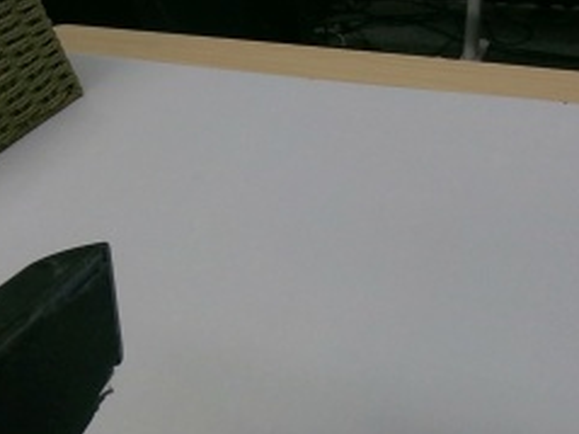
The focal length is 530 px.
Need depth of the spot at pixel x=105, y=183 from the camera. 36.6 centimetres
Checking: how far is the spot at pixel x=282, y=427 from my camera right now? 22.0 centimetres
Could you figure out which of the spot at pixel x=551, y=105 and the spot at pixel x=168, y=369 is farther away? the spot at pixel x=551, y=105
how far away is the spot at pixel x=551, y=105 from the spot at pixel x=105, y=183 31.4 centimetres
